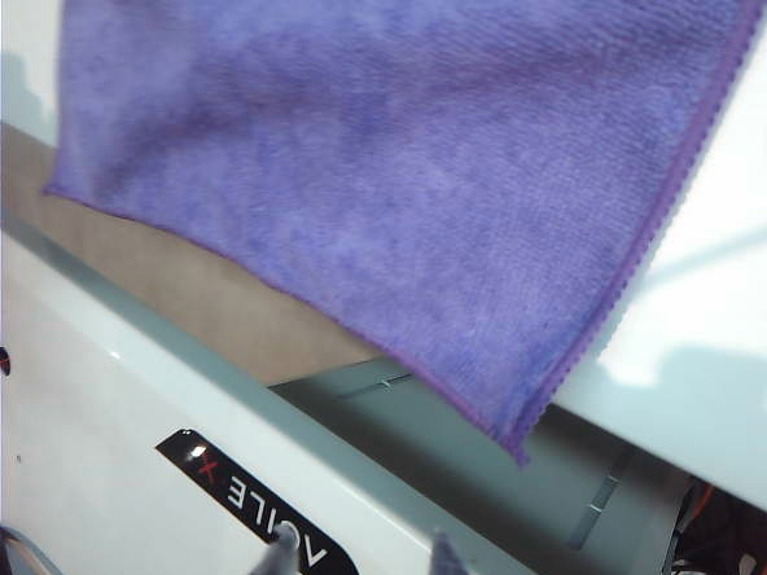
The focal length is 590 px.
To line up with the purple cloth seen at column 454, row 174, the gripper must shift right.
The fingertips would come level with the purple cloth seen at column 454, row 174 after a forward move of 11 centimetres.
